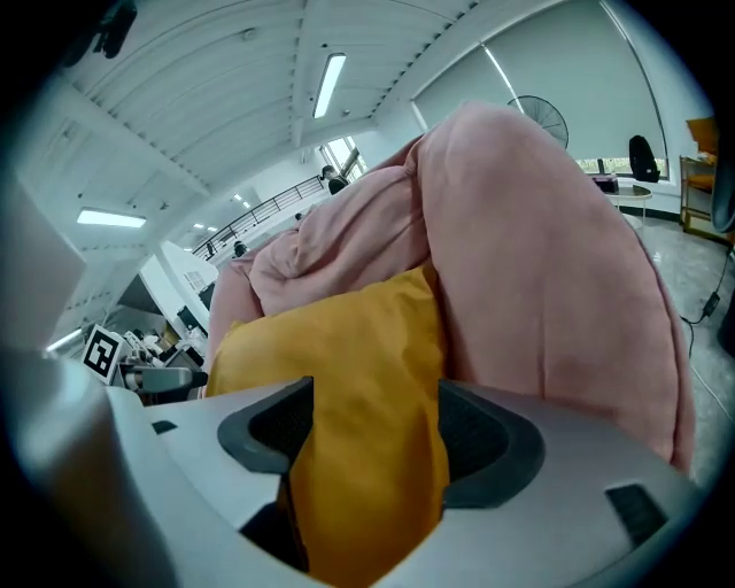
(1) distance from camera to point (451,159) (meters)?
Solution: Depth: 0.128 m.
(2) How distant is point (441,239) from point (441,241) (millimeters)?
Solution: My estimate is 2 mm.
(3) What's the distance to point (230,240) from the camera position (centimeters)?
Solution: Roughly 611.2 cm.
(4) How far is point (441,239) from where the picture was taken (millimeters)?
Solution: Close to 154 mm.
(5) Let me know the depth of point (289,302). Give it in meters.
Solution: Around 0.277 m.
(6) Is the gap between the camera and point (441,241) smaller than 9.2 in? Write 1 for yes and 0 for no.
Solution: 1
